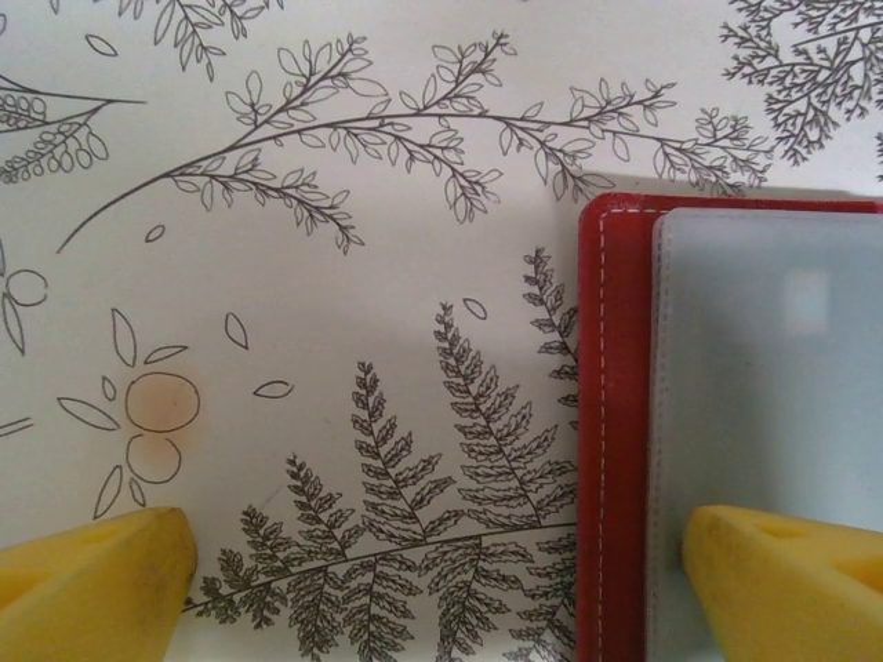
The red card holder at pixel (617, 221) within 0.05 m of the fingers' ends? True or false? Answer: False
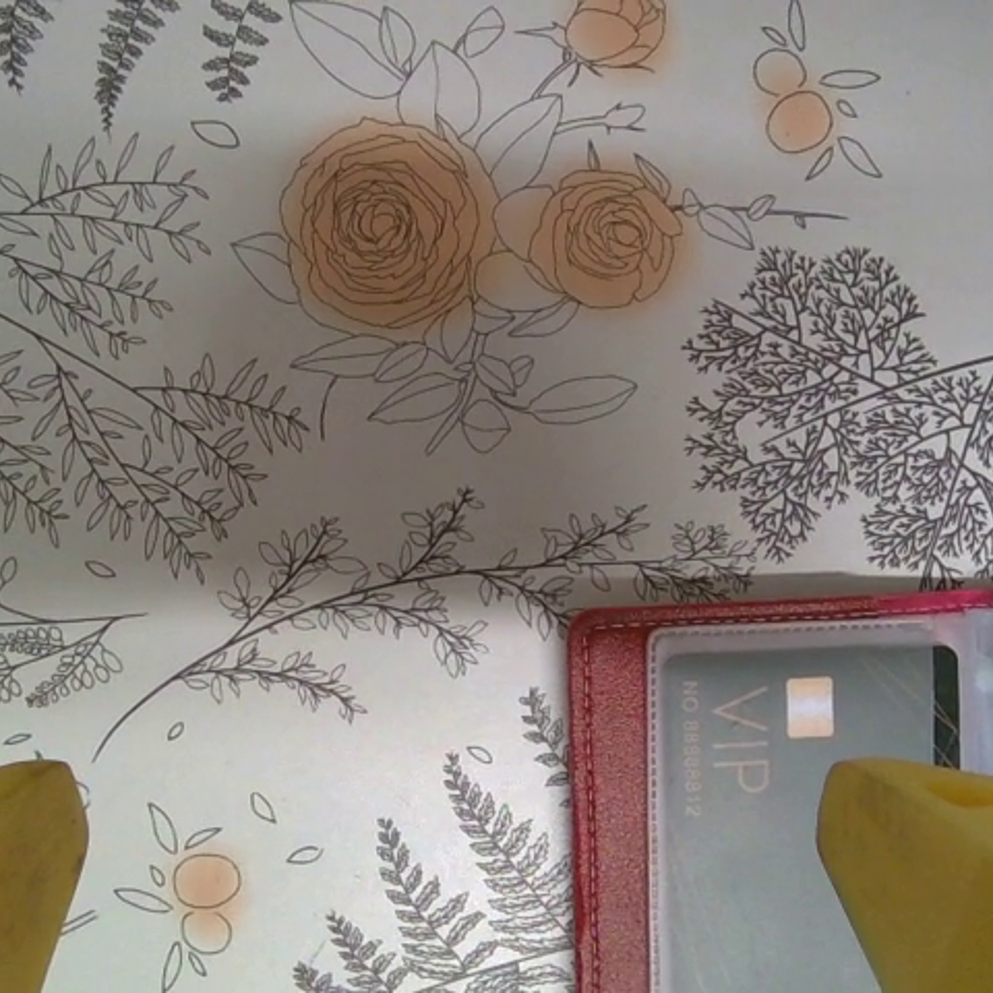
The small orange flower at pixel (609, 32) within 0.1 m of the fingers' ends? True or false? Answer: False
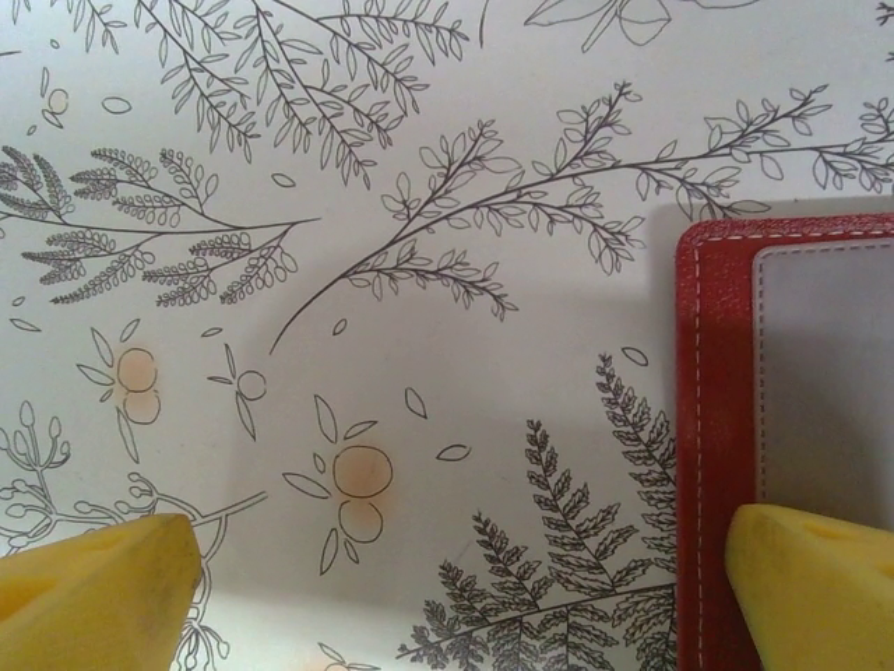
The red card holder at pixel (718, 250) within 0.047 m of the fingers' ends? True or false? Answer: False
